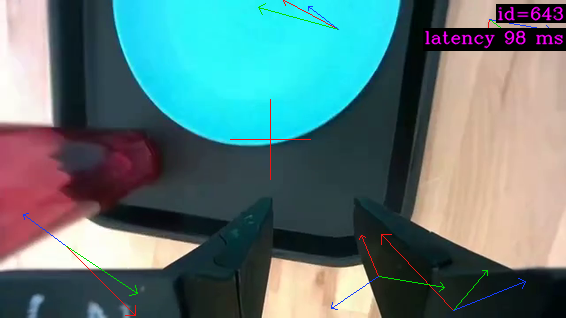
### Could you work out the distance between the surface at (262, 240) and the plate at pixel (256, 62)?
About 21 cm.

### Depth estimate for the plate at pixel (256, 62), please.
About 25 cm.

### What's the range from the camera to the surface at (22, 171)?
About 17 cm.

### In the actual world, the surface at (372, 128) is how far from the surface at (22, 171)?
About 25 cm.

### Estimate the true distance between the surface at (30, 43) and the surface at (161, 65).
About 15 cm.

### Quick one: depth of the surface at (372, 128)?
About 25 cm.

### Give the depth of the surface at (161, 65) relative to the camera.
About 26 cm.

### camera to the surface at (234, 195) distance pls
About 28 cm.

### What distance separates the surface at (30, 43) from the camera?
About 29 cm.

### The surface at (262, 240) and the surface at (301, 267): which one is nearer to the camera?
The surface at (262, 240).

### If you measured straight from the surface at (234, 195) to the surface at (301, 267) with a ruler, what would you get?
About 10 cm.

